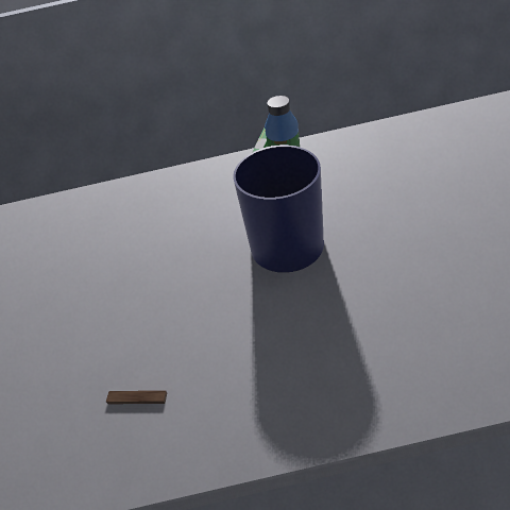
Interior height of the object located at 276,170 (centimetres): 11.4
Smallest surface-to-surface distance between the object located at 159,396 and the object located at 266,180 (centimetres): 19.4
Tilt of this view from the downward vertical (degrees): 44
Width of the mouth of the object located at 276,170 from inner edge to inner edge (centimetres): 9.5
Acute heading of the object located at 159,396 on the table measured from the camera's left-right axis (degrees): 4
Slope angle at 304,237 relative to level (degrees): 89
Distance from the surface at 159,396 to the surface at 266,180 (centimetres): 29.0
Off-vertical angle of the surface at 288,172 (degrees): 1
